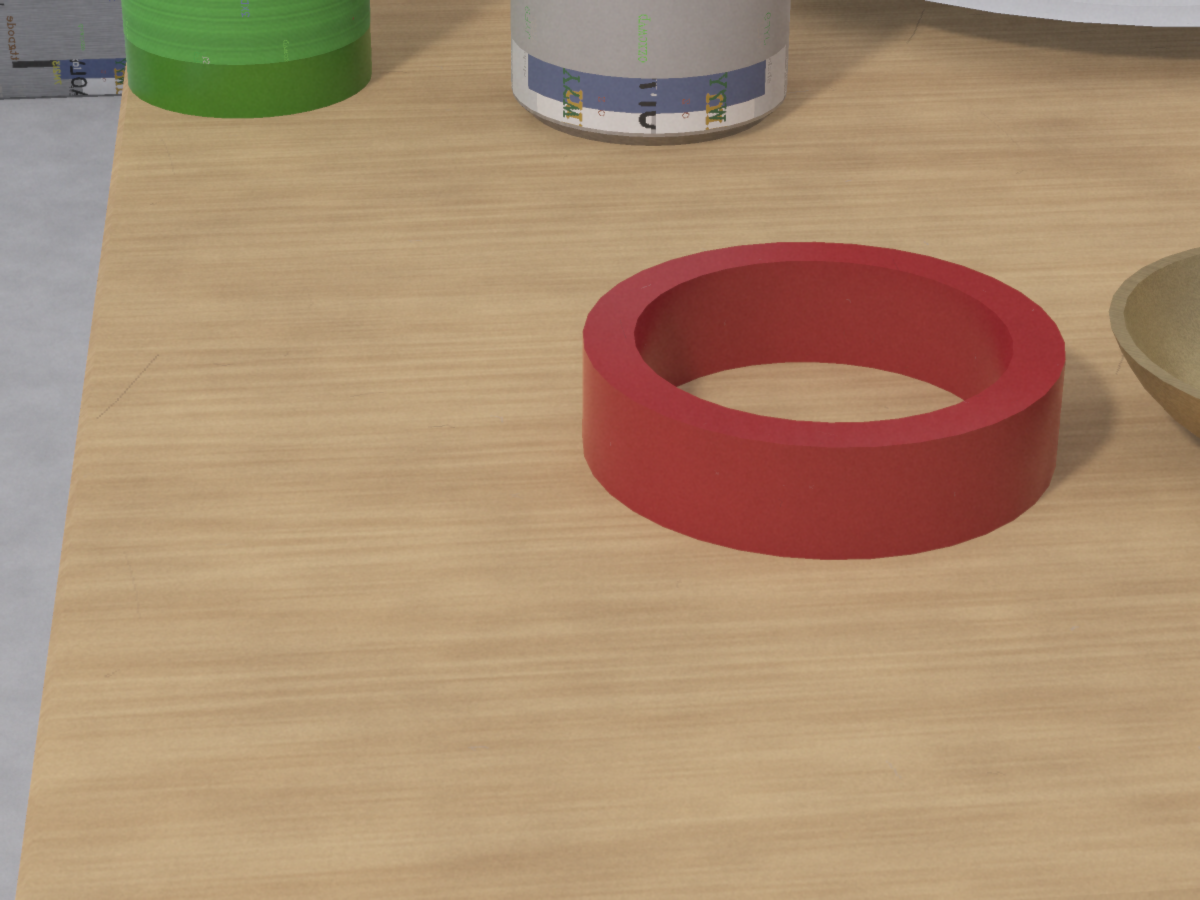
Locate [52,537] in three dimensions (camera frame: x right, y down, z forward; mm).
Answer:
(-404, 65, 2009)

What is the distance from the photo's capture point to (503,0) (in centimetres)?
81.0

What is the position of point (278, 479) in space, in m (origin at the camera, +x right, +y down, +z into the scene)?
(-0.064, 0.006, 0.542)

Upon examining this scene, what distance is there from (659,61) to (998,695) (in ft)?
0.868

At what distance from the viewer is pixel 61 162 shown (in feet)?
8.766

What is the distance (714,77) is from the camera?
2.284 feet

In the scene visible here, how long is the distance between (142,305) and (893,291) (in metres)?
0.170

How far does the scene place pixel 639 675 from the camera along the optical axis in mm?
478

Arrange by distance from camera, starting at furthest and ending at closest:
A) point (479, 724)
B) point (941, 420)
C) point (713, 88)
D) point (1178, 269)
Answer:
point (713, 88) → point (1178, 269) → point (941, 420) → point (479, 724)

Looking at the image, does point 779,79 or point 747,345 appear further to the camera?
point 779,79

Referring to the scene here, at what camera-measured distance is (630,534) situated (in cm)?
52.3

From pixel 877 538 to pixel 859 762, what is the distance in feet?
0.227

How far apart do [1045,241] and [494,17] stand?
0.214 metres

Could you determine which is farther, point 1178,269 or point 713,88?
point 713,88

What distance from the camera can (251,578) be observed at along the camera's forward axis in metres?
0.508

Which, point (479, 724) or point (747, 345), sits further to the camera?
point (747, 345)

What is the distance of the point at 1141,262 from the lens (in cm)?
64.0

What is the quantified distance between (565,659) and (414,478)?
7.4 centimetres

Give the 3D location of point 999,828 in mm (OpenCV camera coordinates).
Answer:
(64, 61, 438)

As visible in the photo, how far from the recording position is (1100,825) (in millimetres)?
439

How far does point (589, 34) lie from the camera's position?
691 millimetres

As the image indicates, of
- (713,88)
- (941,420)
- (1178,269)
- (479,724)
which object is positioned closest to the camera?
(479,724)

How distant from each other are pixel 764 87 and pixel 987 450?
218 mm
